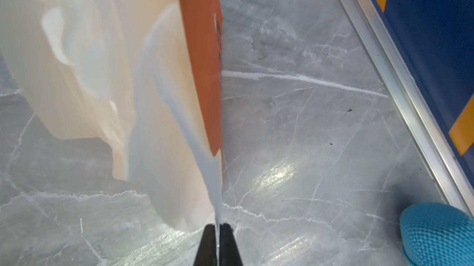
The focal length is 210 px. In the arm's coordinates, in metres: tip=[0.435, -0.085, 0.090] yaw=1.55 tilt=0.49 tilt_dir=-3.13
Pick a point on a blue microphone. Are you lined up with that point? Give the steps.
Blue microphone: pixel (448, 244)
Going straight down, the gripper lands at: (221, 184)
Error right in the image ≈ 0.147 m
Error up in the image ≈ -0.025 m
Image right, in the arm's axes = (cos(yaw), sin(yaw)) = (cos(1.55), sin(1.55)) = (0.021, 1.000)
Image up, in the arm's axes = (-sin(yaw), cos(yaw)) = (-1.000, 0.021)
Move = error right × image right + error up × image up = 0.147 × (0.021, 1.000) + (-0.025) × (-1.000, 0.021) = (0.028, 0.146) m
Target = tip + move = (0.435, -0.085) + (0.028, 0.146) = (0.463, 0.061) m
Length of the move = √(0.028² + 0.146²) = 0.149 m
Lined up (within 0.02 m)? 0.149 ≥ 0.02, so no
